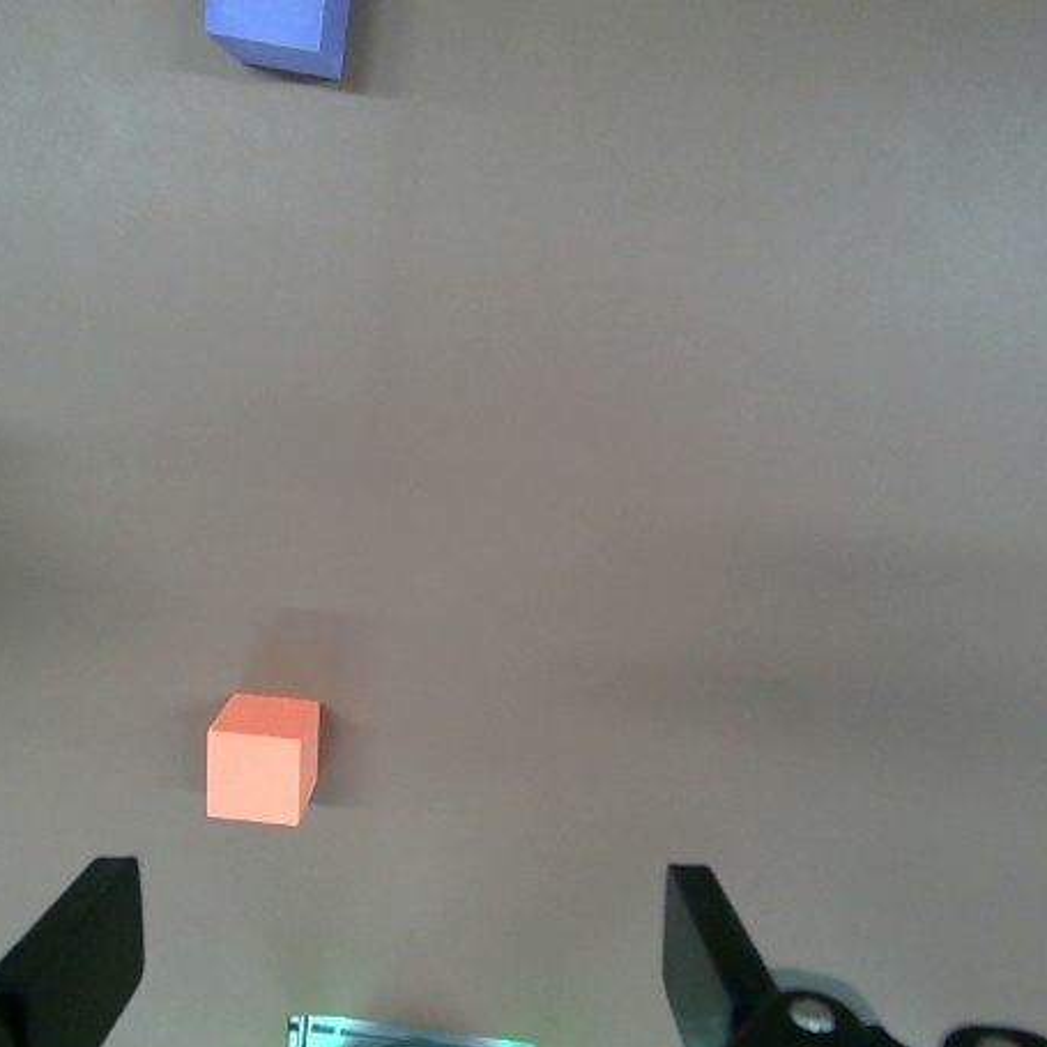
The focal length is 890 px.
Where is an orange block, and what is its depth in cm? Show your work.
Pixel: (263, 758)
Opposite edges: (258, 821), (265, 695)
Size in pixels = sqrt((265 - 258)**2 + (821 - 695)**2) = 126 px
Real size ~ 8.3 cm
Distance = focal length * real size / size in pixels = 890 * 8.3 / 126 = 58.6 cm
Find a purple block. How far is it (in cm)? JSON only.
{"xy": [281, 35], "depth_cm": 44.5}
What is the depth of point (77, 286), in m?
0.543
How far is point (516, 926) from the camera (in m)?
0.664
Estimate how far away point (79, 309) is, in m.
0.547
